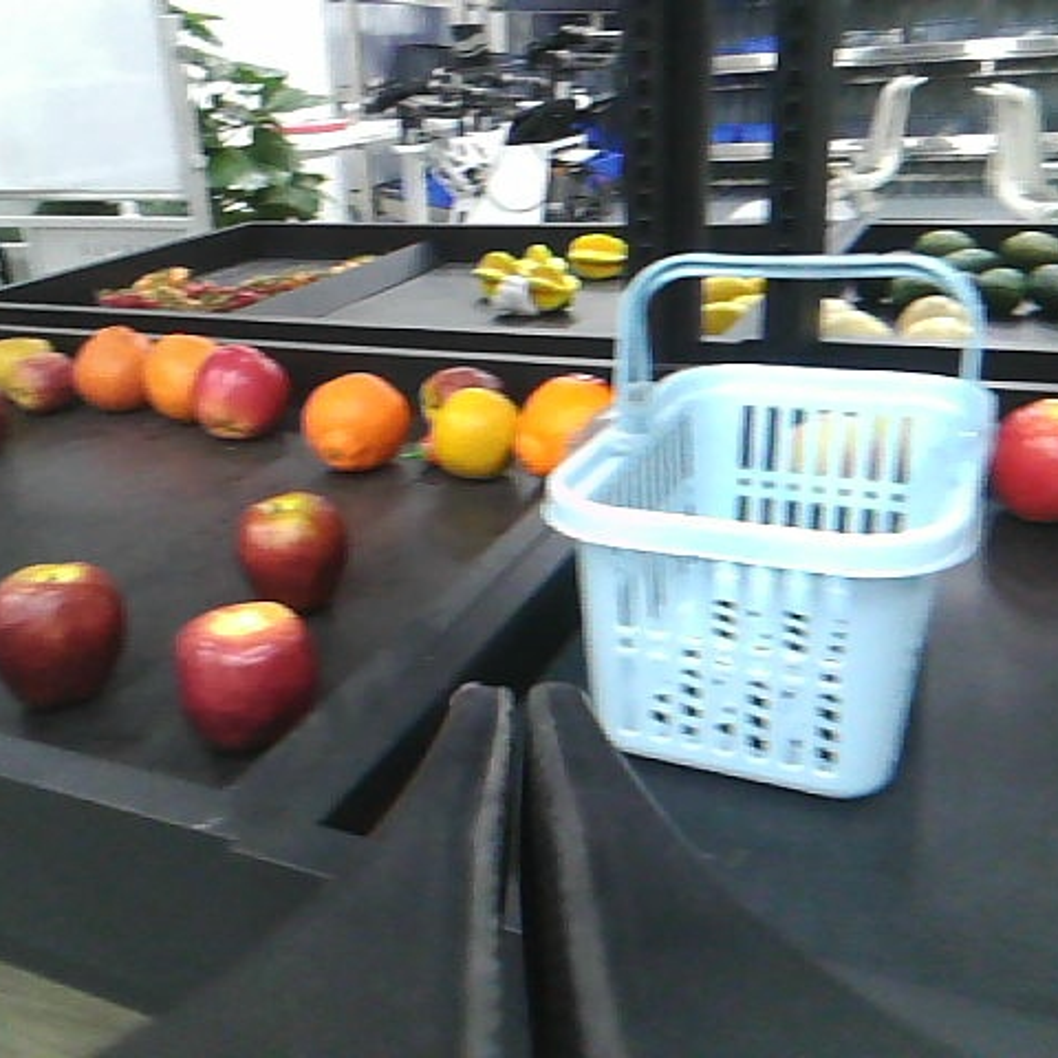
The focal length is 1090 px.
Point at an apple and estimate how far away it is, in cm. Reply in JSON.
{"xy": [54, 616], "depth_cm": 62.9}
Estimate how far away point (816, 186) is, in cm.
96.0
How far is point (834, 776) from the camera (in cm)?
52.1
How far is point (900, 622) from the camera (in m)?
0.482
